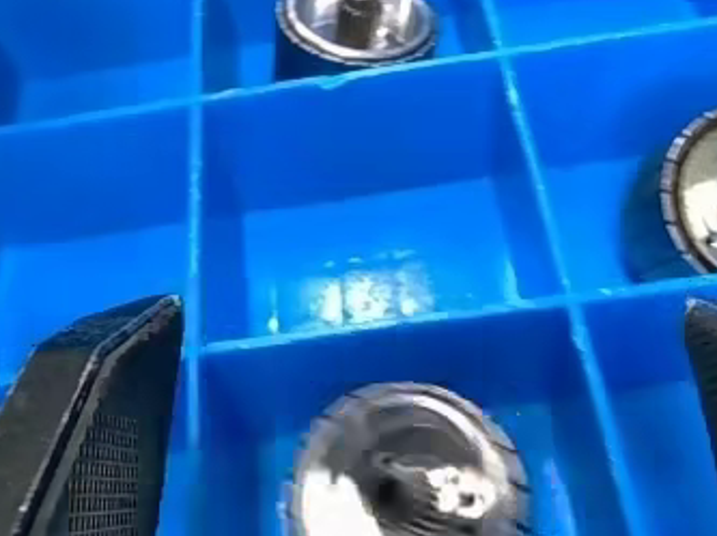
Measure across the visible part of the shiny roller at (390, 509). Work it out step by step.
True size ≈ 3.4 cm
Endpoints: (291, 509), (530, 509)
Size in pixels = 530 − 291 = 239 px
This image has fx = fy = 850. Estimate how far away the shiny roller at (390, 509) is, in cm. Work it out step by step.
Depth = focal length × true size / size in pixels = 850 × 3.4 / 239 = 12.1 cm
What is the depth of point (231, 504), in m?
0.123
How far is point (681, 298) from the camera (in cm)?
11.9
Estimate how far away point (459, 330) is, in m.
0.120
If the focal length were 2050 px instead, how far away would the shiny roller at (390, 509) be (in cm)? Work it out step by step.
Depth = focal length × true size / size in pixels = 2050 × 3.4 / 239 = 29.2 cm
